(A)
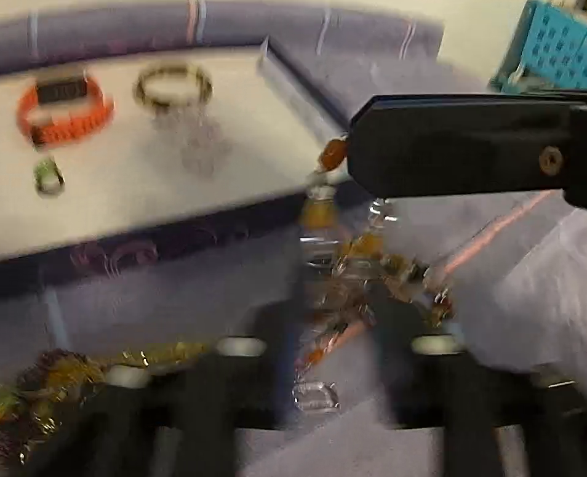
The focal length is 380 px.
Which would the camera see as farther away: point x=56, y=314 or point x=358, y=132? point x=56, y=314
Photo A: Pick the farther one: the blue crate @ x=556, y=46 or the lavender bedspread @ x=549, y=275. blue crate
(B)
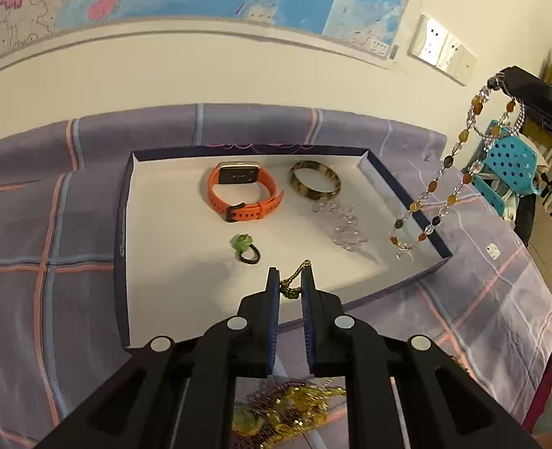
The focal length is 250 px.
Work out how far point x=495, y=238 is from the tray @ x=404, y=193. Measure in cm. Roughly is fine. 24
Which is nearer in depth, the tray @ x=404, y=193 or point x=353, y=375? point x=353, y=375
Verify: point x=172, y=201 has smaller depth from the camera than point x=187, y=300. No.
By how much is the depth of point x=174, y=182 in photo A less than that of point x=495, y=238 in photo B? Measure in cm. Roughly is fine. 10
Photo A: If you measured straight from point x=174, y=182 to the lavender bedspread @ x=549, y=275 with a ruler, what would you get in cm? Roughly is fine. 26
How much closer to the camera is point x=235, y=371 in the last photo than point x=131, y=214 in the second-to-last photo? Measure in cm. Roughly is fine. 13
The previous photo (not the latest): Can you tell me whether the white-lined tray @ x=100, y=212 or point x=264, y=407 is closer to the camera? point x=264, y=407
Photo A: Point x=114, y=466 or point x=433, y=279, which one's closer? point x=114, y=466
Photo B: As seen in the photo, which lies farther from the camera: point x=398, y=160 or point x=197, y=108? point x=398, y=160
